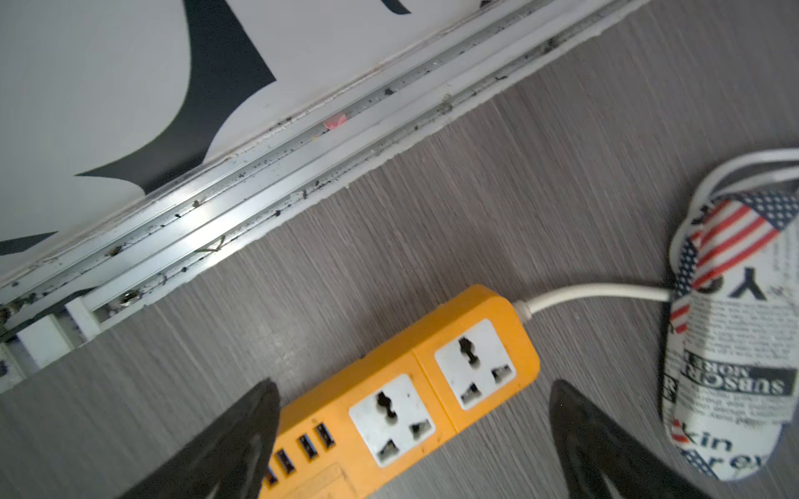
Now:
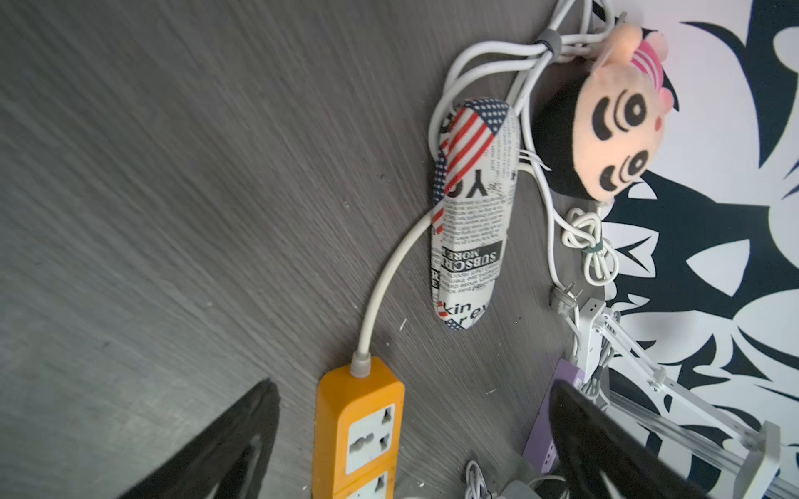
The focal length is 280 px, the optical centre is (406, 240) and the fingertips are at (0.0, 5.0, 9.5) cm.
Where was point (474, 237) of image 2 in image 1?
[741, 349]
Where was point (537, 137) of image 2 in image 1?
out of view
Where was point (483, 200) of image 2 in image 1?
[759, 305]
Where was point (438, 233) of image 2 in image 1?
[679, 333]
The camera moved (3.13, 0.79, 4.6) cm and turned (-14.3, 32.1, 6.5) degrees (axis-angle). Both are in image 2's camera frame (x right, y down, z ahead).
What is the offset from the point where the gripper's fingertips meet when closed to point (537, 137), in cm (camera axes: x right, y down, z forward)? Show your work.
Same point in image 1: out of view, so can't triangulate
Estimated depth ≈ 26.1 cm
Right of the camera ≈ 12.1 cm
Down from the camera ≈ -9.0 cm
From the fingertips = (right, down, depth) − fingertips = (12.1, -9.0, 26.1) − (0.0, 5.0, 9.5) = (12.1, -14.0, 16.6) cm
Between the fingers? no
